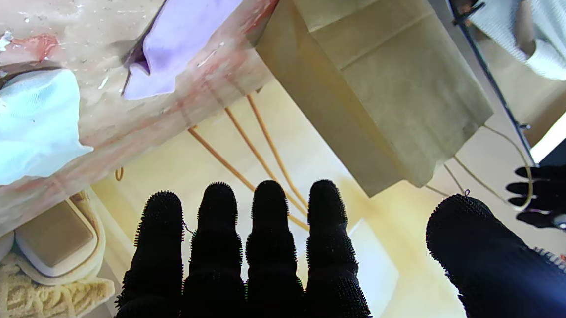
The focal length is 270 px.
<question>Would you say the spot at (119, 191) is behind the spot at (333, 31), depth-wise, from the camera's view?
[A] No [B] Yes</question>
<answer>[B] Yes</answer>
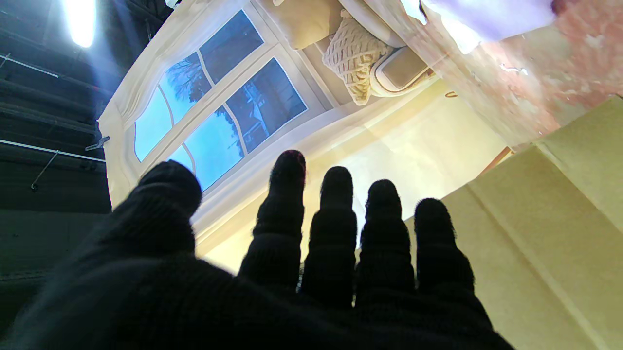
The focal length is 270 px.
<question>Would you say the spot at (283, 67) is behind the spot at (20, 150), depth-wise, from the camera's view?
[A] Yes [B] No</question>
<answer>[B] No</answer>
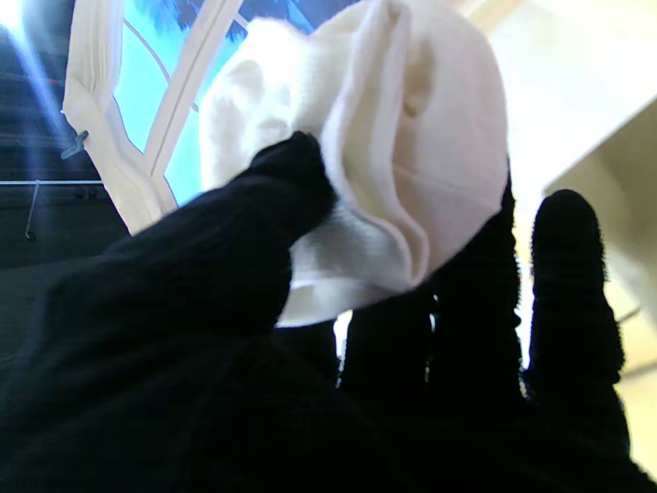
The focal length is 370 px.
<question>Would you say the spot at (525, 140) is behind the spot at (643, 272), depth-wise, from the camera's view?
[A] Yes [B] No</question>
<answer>[A] Yes</answer>
